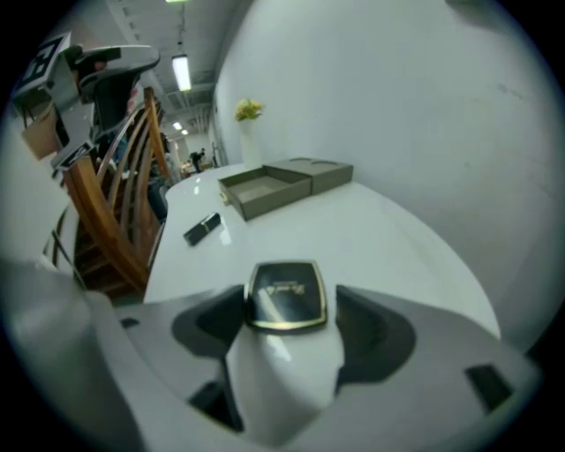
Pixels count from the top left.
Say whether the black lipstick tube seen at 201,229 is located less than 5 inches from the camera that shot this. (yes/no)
no
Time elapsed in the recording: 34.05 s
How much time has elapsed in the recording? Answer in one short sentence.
The elapsed time is 34.05 s.
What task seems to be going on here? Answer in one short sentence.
A gripper seems to be handling a small dark case, perhaps to pack it into the open box.
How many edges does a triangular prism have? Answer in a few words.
Nine edges
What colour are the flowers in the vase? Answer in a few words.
Yellow
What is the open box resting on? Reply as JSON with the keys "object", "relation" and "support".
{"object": "open box", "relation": "on", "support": "white table"}
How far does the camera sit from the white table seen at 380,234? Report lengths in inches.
approx. 7.3 inches
